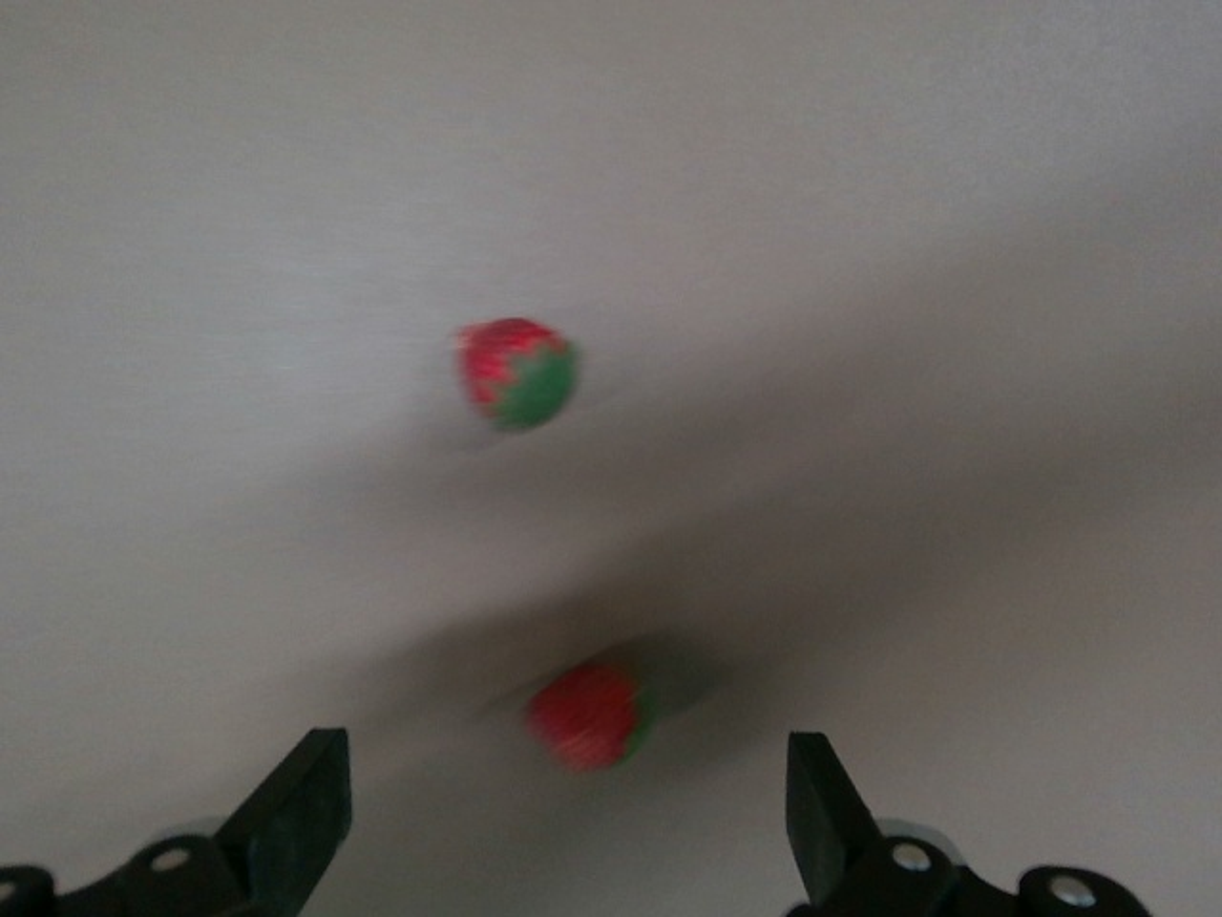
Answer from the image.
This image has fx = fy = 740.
<question>What gripper opening do I need for the strawberry seen at <516, 363>?</question>
<answer>3.3 centimetres</answer>
<question>Can you tell how far the strawberry seen at <516, 363> is from the camera?</question>
<answer>20.0 centimetres</answer>
